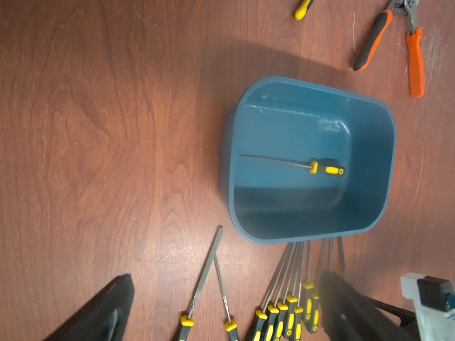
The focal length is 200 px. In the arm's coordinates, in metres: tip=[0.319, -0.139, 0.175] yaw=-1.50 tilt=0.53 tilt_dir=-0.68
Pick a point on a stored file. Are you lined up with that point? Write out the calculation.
Stored file: pixel (313, 167)
Spot straight below the gripper: (177, 199)
Offset right in the image ≈ 0.197 m
Offset up in the image ≈ 0.030 m
Image right, in the arm's axes = (cos(yaw), sin(yaw)) = (cos(-1.50), sin(-1.50)) = (0.071, -0.997)
Image up, in the arm's axes = (-sin(yaw), cos(yaw)) = (0.997, 0.071)
Move = offset right × image right + offset up × image up = 0.197 × (0.071, -0.997) + 0.030 × (0.997, 0.071) = (0.044, -0.194) m
Goal = tip + move = (0.319, -0.139) + (0.044, -0.194) = (0.363, -0.333) m
Length of the move = √(0.044² + (-0.194)²) = 0.199 m
Lined up (within 0.02 m)? 0.199 ≥ 0.02, so no
